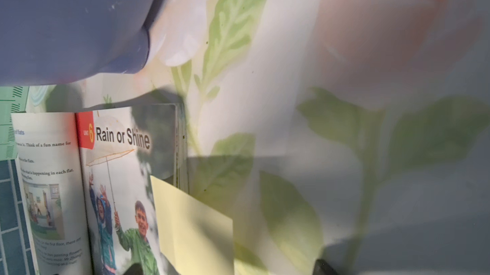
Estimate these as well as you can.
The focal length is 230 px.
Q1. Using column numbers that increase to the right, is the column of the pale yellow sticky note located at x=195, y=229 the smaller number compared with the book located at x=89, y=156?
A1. No

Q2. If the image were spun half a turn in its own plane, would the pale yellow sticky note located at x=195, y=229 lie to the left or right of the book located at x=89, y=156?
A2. Left

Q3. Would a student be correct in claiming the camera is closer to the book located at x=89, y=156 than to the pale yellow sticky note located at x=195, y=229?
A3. No

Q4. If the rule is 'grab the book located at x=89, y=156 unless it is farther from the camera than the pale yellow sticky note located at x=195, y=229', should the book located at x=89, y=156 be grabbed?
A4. No

